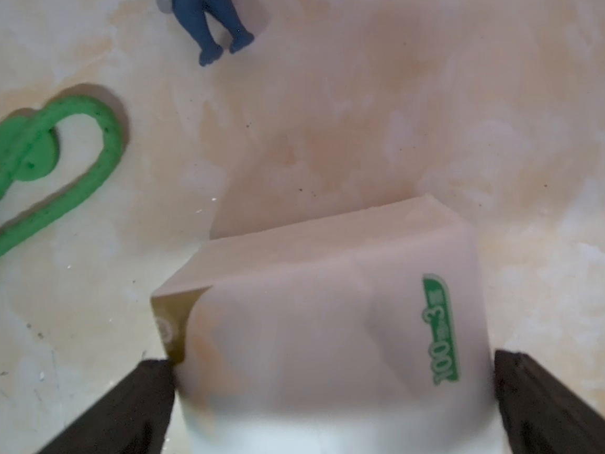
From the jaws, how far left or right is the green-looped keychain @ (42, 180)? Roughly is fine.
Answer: Should be 112 mm to the left.
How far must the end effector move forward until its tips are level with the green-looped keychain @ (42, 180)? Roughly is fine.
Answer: About 58 mm along the axis.
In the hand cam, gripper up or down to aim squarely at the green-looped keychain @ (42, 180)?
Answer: That's a move up.
